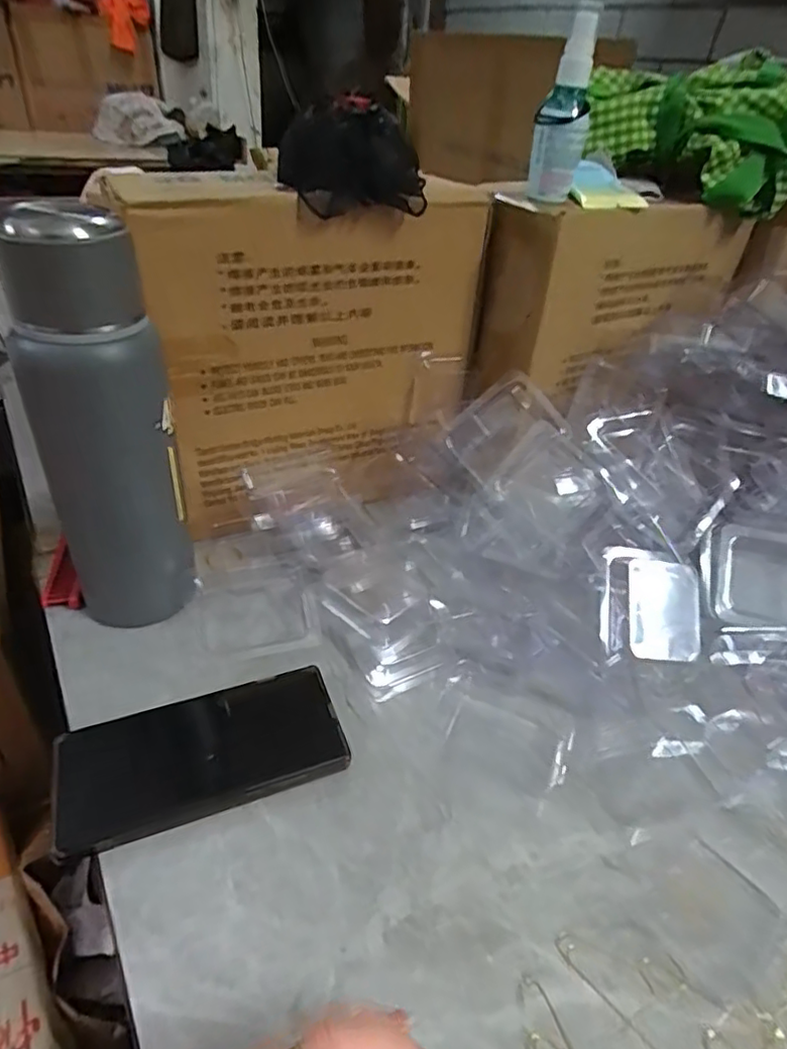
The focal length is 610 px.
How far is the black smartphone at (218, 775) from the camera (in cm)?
36.6
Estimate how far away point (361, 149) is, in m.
0.393
